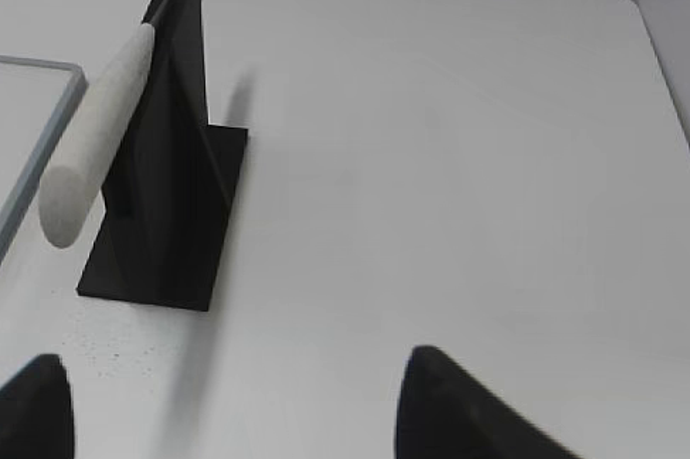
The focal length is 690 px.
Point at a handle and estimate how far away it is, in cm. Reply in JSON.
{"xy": [75, 174], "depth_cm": 26.0}
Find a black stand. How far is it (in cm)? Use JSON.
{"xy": [169, 187], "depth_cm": 38.3}
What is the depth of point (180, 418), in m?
0.357
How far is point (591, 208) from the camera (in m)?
0.447
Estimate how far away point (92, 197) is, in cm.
26.8
